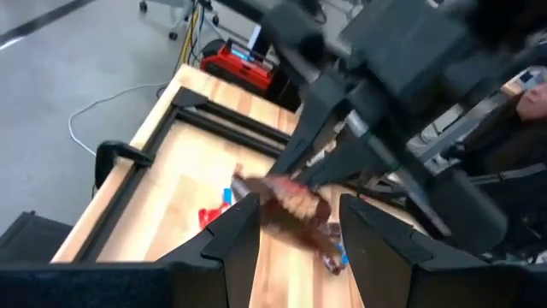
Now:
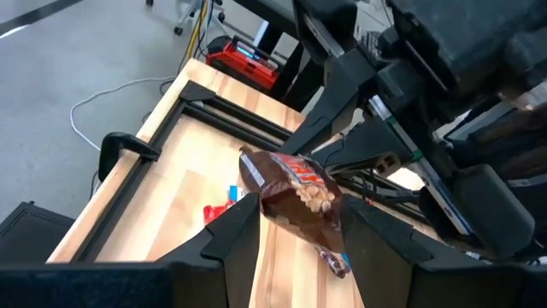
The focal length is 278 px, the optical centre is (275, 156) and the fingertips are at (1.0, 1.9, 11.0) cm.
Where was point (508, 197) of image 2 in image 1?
[479, 200]
